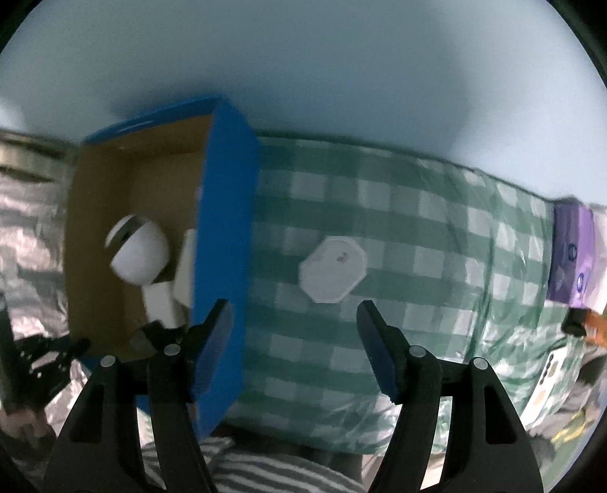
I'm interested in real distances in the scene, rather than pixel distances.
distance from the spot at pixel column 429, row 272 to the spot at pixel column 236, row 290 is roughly 0.217 meters
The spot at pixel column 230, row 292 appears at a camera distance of 0.226 meters.
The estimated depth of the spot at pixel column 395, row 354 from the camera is 0.073 meters.
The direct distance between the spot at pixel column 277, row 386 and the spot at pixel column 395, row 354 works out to 0.240 meters.
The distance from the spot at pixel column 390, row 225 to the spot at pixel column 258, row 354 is 0.216 meters.
